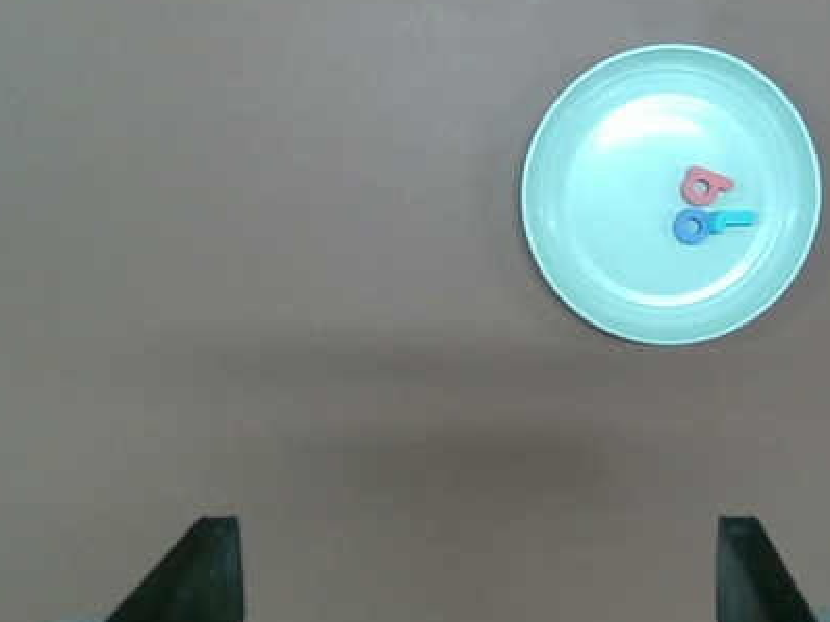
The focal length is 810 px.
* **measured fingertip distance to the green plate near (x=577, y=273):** 0.385m.
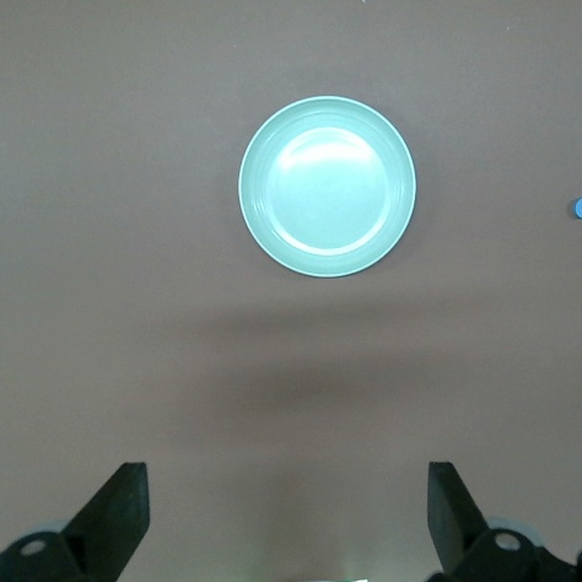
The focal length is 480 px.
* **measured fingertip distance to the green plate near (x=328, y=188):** 0.429m.
